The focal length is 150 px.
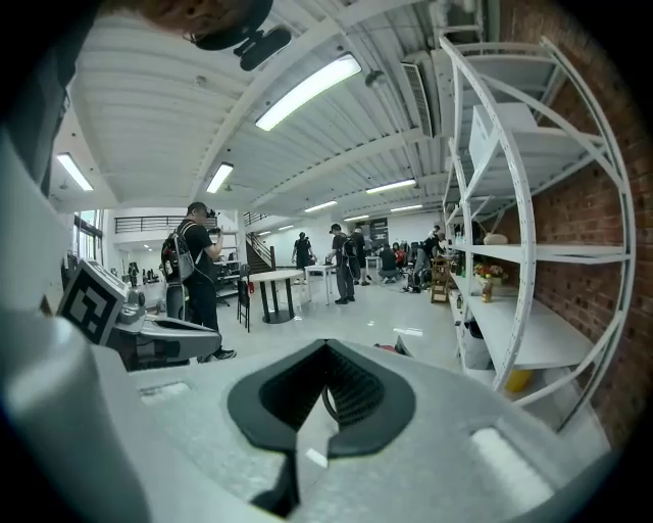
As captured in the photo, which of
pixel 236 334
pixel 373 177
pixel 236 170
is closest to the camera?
pixel 236 334

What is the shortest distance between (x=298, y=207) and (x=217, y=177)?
288.3 cm

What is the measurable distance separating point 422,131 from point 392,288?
3293 mm

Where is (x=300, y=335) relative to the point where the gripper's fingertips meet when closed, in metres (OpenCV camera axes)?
(-0.348, 0.882, 1.754)

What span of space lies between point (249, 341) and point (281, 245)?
4040mm

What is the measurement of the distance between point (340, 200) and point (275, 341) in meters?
4.52

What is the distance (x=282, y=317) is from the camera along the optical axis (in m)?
2.44

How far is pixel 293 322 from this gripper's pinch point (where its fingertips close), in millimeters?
2384

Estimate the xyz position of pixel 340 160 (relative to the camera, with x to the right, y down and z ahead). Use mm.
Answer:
(232, -1947, 2630)

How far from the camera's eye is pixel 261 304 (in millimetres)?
3138

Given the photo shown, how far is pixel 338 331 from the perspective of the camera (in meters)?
1.91

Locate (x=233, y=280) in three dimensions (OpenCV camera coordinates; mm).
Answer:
(-2747, 509, 4042)

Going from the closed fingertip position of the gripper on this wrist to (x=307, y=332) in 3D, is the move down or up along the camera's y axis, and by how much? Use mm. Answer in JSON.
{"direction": "down", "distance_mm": 871}

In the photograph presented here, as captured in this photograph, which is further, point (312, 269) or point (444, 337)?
point (312, 269)

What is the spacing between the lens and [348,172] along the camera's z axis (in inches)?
132.35

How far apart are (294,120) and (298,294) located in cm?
355.7

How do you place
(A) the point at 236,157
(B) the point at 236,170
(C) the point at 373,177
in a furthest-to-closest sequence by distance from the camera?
1. (C) the point at 373,177
2. (B) the point at 236,170
3. (A) the point at 236,157

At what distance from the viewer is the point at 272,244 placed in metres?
5.42

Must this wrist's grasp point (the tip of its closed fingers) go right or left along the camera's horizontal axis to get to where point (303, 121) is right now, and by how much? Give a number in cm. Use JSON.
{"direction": "left", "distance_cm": 33.9}

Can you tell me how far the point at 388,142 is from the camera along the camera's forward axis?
2.06m

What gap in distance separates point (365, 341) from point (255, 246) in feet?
16.11

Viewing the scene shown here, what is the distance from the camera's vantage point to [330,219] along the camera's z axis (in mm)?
5114

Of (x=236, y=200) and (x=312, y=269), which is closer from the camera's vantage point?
(x=312, y=269)

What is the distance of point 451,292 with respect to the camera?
2.17 metres

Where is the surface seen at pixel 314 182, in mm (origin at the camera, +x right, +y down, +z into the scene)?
(-347, -2097, 3743)

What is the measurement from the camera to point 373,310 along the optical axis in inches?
98.74

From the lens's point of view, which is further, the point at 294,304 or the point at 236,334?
the point at 294,304
